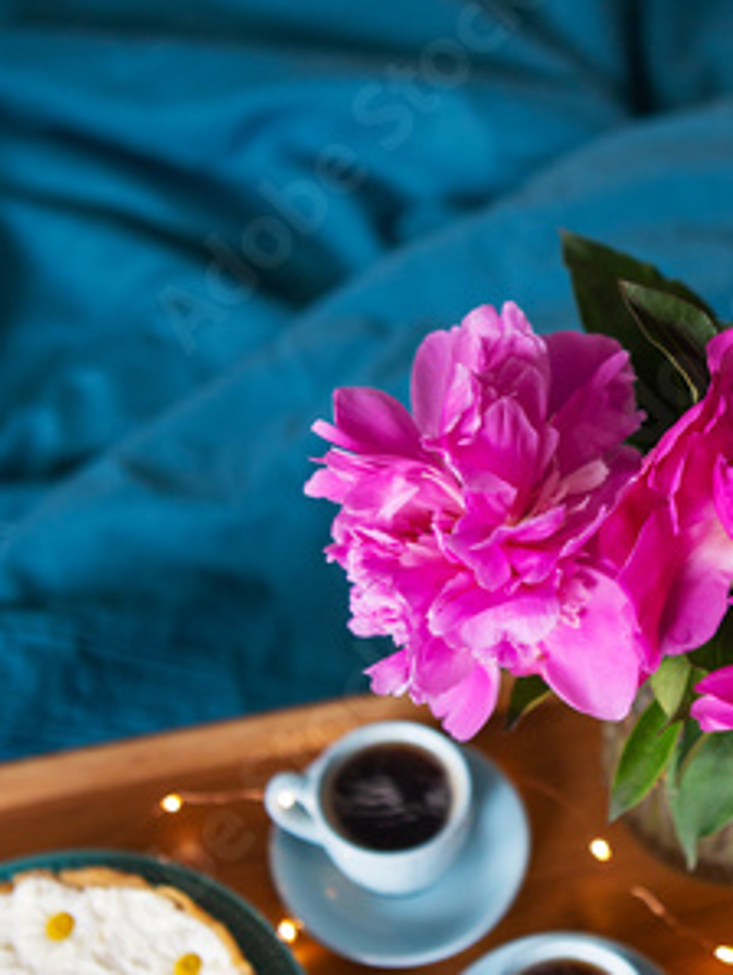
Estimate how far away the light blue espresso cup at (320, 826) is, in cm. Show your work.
Edges: (264, 807), (471, 807)
Actual size ≈ 10.6 cm
Size in the image = 471 − 264 = 207 px
Focal length ≈ 1340 px
Distance from the camera = focal length × actual size ÷ size in the image = 1340 × 10.6 ÷ 207 = 68.6 cm
